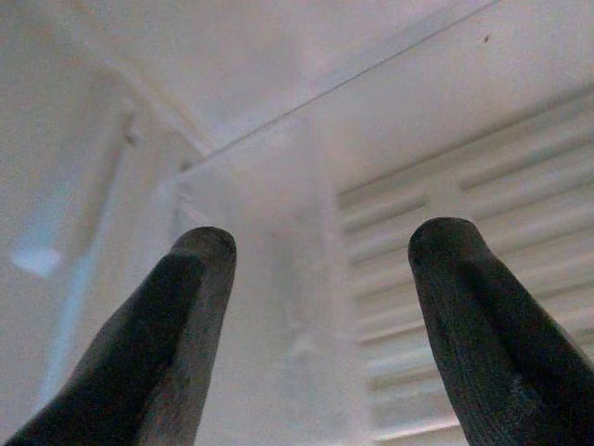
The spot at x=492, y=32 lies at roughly 252 millimetres from the camera.
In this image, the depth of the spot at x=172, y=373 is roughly 59 millimetres.
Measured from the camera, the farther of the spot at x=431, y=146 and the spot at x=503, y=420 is the spot at x=431, y=146.
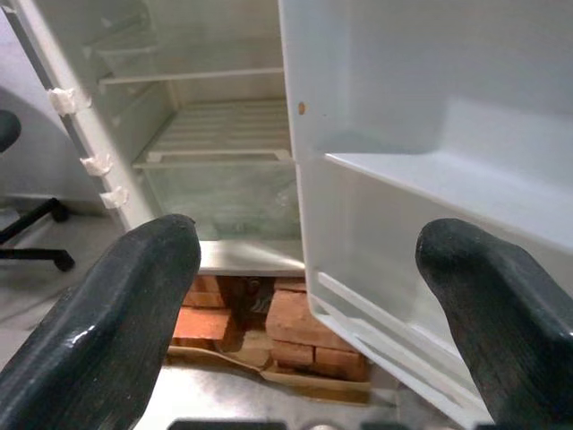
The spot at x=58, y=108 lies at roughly 581 millimetres from the camera.
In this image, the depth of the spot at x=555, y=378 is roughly 59 millimetres.
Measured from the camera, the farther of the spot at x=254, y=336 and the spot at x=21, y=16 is the spot at x=254, y=336.
